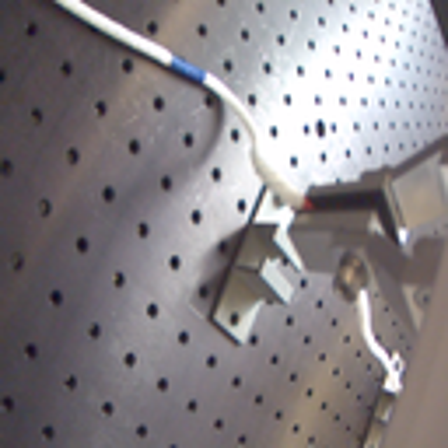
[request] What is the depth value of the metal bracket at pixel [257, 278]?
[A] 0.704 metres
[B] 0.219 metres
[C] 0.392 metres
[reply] B
